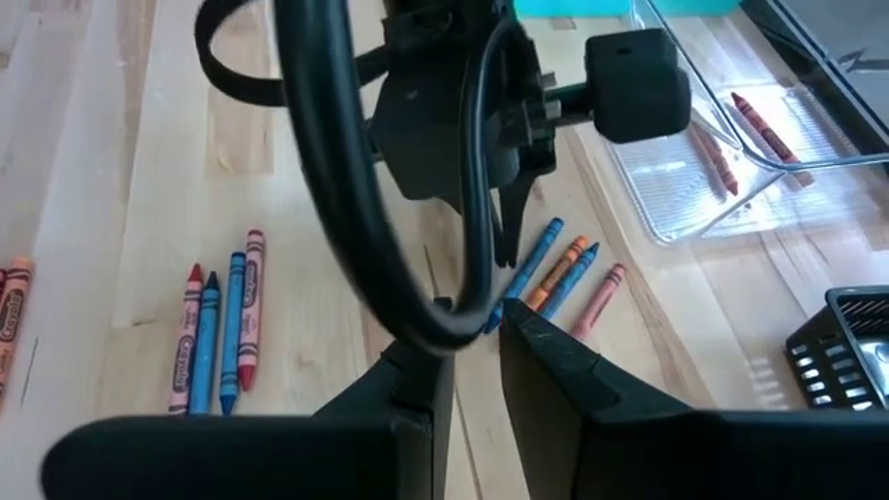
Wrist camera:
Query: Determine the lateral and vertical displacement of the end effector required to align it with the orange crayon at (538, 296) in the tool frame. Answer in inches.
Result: 1.8 right, 2.5 down
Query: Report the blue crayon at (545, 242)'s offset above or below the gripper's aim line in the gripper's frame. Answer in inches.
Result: 1.6 down
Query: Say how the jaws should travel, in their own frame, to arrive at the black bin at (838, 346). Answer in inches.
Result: 7.5 right, 2.8 down, 4.0 forward
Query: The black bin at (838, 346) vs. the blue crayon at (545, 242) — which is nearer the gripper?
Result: blue crayon
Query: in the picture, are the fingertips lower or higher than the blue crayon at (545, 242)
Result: lower
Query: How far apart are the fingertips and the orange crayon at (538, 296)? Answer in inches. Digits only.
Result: 6.4
